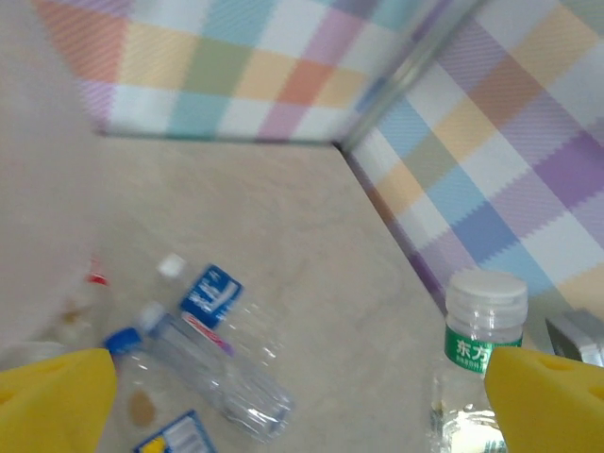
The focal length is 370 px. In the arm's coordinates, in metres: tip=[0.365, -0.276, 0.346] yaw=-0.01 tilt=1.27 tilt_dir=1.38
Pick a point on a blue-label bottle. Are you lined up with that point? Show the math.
Blue-label bottle: pixel (213, 292)
Going straight down, the gripper lands: below the picture
Offset right in the picture ≈ 0.045 m
Offset up in the picture ≈ 0.182 m
Picture right, in the arm's axes = (cos(yaw), sin(yaw)) = (cos(-0.01), sin(-0.01)) = (1.000, -0.010)
Picture up, in the arm's axes = (-sin(yaw), cos(yaw)) = (0.010, 1.000)
Move = offset right × picture right + offset up × picture up = 0.045 × (1.000, -0.010) + 0.182 × (0.010, 1.000) = (0.047, 0.182) m
New position = tip + move = (0.365, -0.276) + (0.047, 0.182) = (0.412, -0.094) m
Distance to move = √(0.047² + 0.182²) = 0.188 m
Lined up (within 0.02 m)? 0.188 ≥ 0.02, so no
